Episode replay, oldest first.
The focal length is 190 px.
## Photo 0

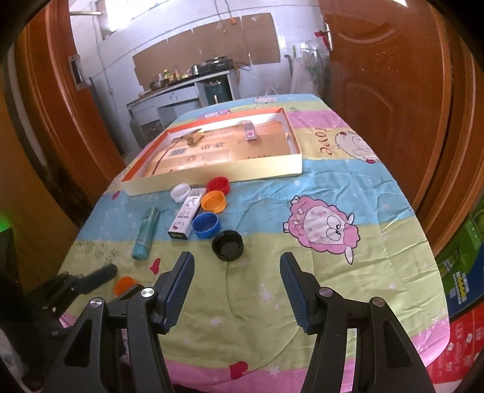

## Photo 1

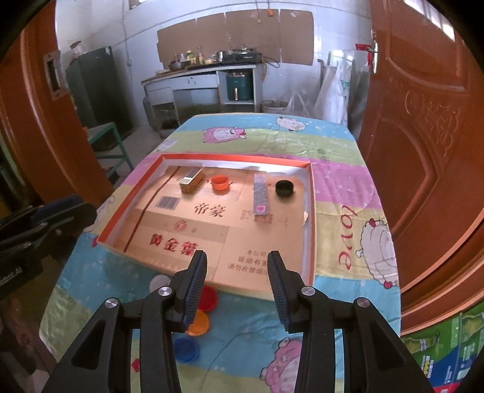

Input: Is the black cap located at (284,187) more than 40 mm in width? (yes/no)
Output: No.
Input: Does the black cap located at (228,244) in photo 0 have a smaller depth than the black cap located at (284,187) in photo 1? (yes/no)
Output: Yes.
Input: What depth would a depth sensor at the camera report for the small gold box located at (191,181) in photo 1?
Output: 307 mm.
